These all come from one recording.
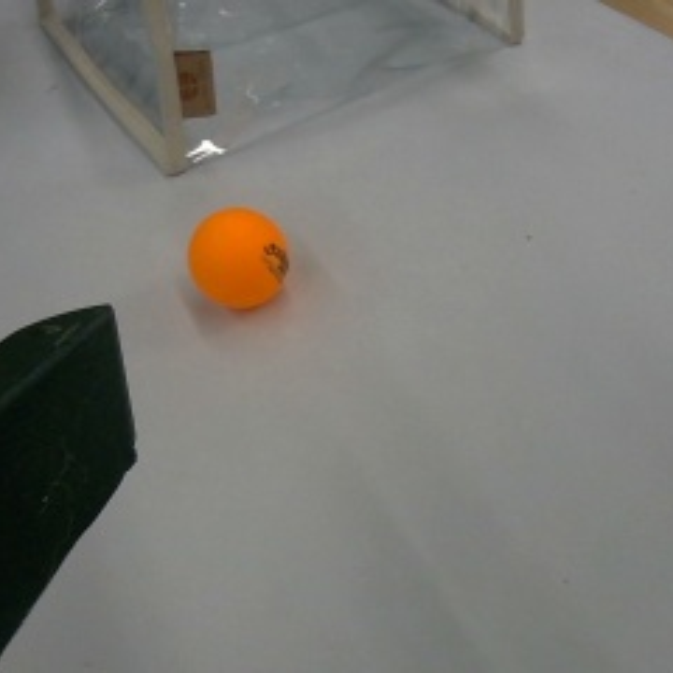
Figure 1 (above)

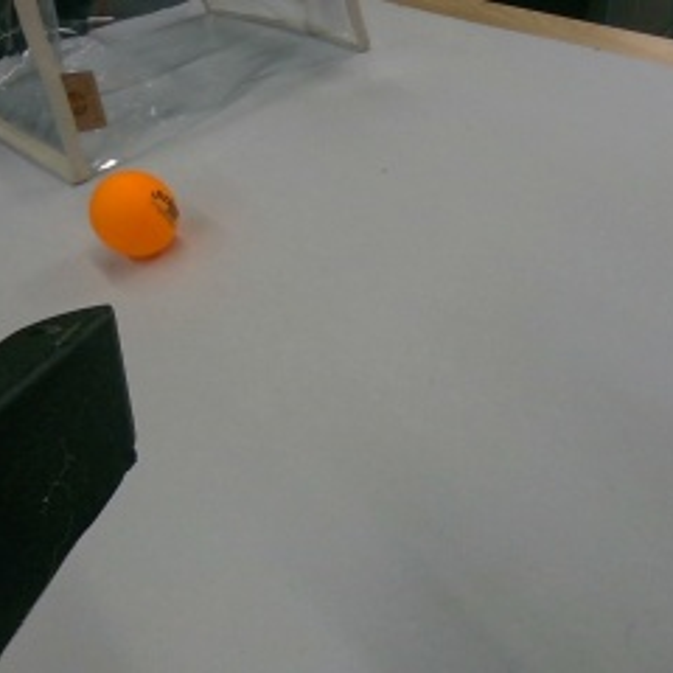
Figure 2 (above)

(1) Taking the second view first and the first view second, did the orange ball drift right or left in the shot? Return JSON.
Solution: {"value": "right"}
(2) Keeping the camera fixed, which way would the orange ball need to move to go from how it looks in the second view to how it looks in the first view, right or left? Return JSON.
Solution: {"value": "right"}
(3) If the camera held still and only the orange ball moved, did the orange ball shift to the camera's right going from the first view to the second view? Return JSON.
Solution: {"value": "no"}
